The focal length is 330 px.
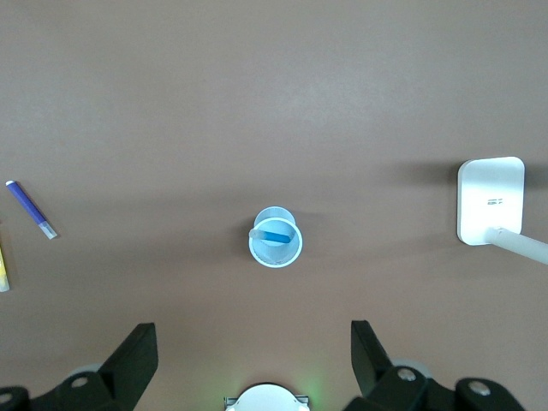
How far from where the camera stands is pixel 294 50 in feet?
1.939

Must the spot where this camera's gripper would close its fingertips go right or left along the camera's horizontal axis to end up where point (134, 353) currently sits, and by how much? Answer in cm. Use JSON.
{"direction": "left", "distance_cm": 4.3}

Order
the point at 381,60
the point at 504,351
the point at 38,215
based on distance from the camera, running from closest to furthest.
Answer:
the point at 381,60 → the point at 38,215 → the point at 504,351

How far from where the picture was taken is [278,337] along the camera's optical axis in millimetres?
710

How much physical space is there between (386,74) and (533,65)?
0.266 m

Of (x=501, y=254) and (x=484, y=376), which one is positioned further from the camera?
(x=484, y=376)

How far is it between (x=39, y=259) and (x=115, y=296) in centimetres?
16.8

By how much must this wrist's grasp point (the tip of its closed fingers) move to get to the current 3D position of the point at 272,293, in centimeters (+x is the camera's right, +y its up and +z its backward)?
(0.4, -12.0, -52.4)

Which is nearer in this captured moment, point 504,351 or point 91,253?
point 91,253

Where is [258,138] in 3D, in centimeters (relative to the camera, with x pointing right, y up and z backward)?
(-3.4, 12.9, -62.3)

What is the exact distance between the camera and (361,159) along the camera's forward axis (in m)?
0.632

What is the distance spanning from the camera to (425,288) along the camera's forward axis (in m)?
0.687

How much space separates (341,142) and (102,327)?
2.065 ft

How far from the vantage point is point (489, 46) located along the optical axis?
590 millimetres

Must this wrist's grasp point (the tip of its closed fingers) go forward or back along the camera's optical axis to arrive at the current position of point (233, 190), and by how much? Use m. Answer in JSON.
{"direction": "forward", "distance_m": 0.480}

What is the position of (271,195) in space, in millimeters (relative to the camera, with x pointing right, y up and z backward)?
(-10, 22, -646)

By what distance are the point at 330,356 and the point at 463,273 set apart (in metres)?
0.332

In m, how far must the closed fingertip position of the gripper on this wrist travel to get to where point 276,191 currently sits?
0.489

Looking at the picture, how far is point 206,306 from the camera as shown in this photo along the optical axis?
2.279 feet

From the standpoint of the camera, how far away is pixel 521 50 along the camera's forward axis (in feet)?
1.939

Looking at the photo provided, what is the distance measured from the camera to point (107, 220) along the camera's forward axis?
0.655 meters

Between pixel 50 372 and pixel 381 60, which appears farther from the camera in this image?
pixel 50 372

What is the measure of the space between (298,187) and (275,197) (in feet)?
0.159

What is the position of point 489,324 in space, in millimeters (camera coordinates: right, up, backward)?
(457, -252, -704)

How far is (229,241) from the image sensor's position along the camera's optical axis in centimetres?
66.5

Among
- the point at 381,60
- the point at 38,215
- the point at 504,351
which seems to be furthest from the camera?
the point at 504,351

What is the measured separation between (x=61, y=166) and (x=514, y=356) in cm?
102.4
